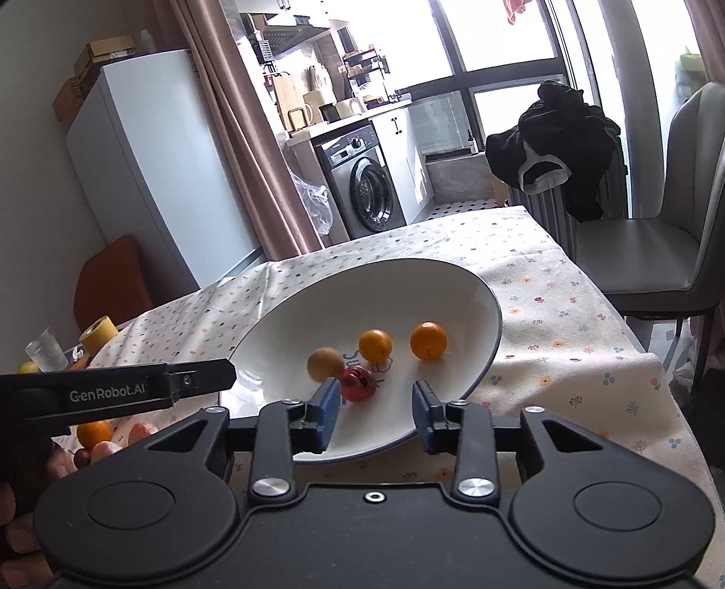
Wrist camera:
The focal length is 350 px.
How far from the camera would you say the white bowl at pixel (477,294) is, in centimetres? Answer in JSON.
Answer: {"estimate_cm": 23.6}
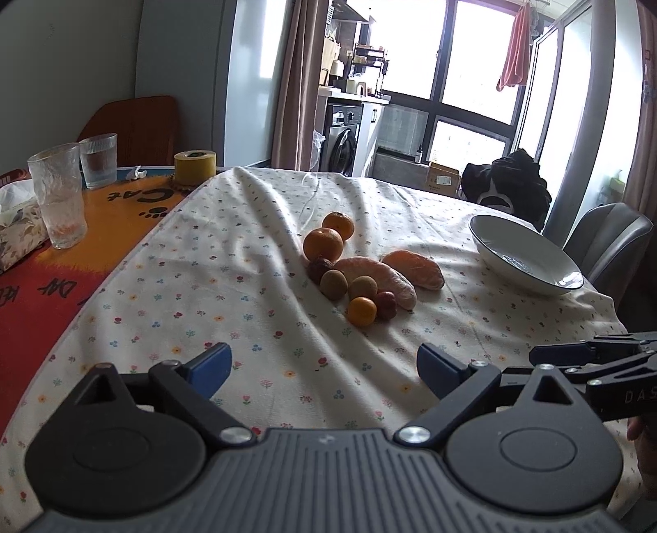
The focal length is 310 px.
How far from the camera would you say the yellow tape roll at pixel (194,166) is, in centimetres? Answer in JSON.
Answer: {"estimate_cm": 48.1}
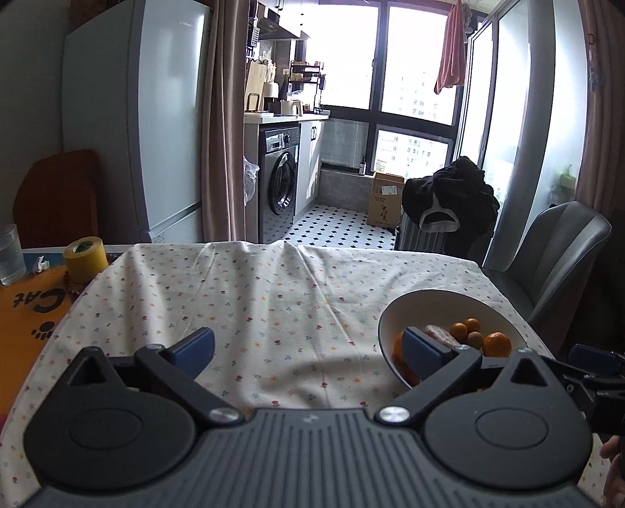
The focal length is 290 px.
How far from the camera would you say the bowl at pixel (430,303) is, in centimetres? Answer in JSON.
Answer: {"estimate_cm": 37.0}
